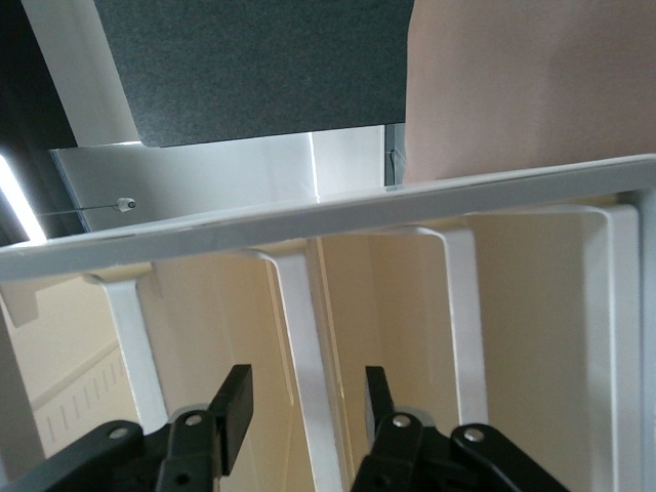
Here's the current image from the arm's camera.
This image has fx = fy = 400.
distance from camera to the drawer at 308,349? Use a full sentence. The picture puts the drawer at 308,349 at a depth of 6.2 inches.
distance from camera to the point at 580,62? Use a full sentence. The picture puts the point at 580,62 at a depth of 8.3 inches.
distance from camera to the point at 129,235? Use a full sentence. The picture puts the point at 129,235 at a depth of 5.7 inches.
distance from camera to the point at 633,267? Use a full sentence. The picture puts the point at 633,267 at a depth of 6.4 inches.
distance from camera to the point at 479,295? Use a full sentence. The picture puts the point at 479,295 at a depth of 6.3 inches.
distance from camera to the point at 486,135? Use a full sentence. The picture puts the point at 486,135 at a depth of 13.1 inches.
